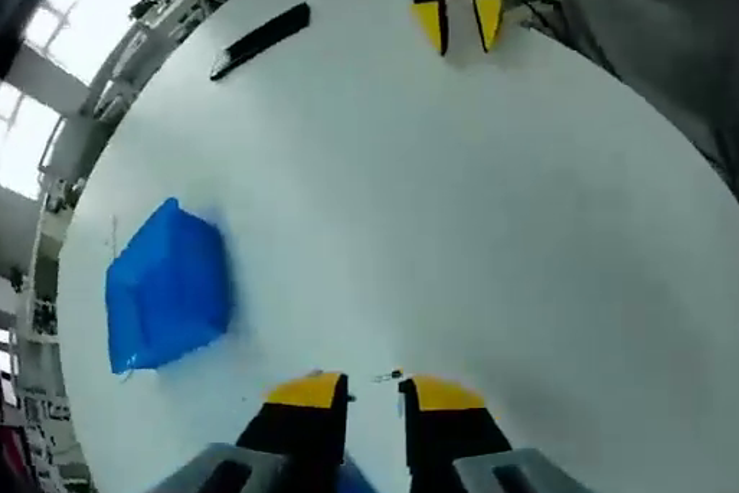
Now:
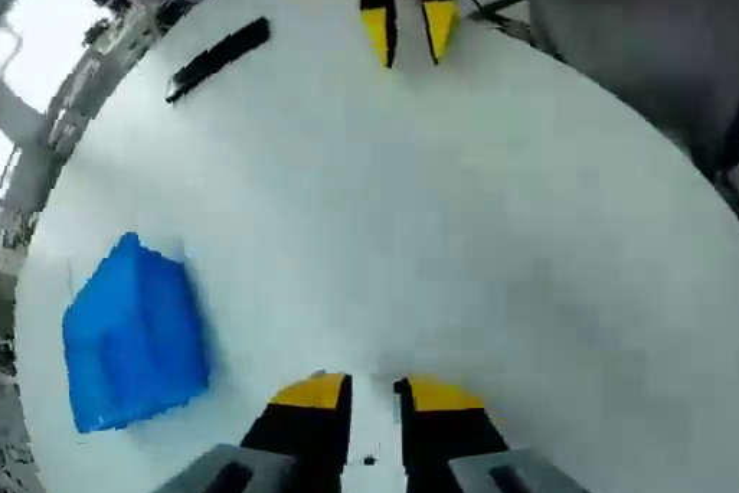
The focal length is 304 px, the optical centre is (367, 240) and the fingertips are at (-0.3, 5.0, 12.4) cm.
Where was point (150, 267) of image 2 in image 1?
[188, 230]
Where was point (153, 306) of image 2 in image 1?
[187, 265]
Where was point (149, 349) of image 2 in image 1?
[181, 301]
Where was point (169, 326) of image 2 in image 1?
[201, 283]
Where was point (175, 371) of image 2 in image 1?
[203, 320]
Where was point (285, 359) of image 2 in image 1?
[306, 323]
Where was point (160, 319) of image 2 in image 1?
[193, 277]
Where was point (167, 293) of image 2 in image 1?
[202, 254]
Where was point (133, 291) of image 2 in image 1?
[170, 252]
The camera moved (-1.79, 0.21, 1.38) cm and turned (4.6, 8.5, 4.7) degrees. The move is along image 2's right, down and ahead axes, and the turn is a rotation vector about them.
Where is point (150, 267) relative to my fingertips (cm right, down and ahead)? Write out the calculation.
Same point in image 1: (188, 230)
Lens distortion: too large to triangulate
Depth ≈ 17.3 cm
Right of the camera ≈ -15.3 cm
Down from the camera ≈ 1.9 cm
From the fingertips = (right, down, depth) - fingertips = (-15.3, 1.9, 17.3) - (-0.3, 5.0, 12.4) = (-15.0, -3.1, 4.9) cm
If I closed now, would that point be between the fingertips? no
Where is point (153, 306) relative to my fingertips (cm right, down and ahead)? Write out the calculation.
Same point in image 1: (187, 265)
Lens distortion: too large to triangulate
Depth ≈ 15.8 cm
Right of the camera ≈ -13.9 cm
Down from the camera ≈ 4.3 cm
From the fingertips = (right, down, depth) - fingertips = (-13.9, 4.3, 15.8) - (-0.3, 5.0, 12.4) = (-13.6, -0.7, 3.4) cm
If I closed now, would that point be between the fingertips? no
